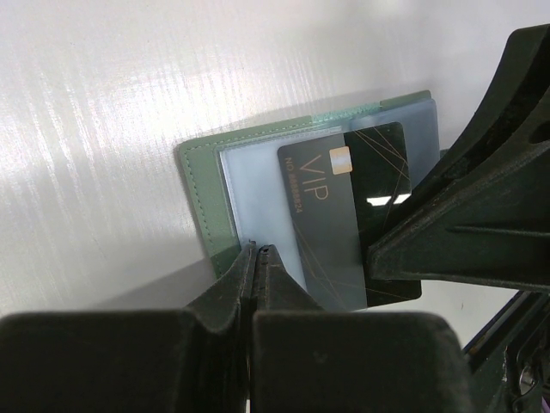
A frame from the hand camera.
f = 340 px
Tell me the along-axis distance from the gripper's tips to the black VIP credit card located at <346, 180>. In cm, please. Roughly is fine. 2cm.
Determine how far the end effector tips are from the grey-green folding card holder located at <203, 157>. In cm, please. Roughly is fine. 5cm.
How far to the side of the end effector does the black VIP credit card located at <346, 180> lie (cm)? Roughly is fine. Right by 4cm.
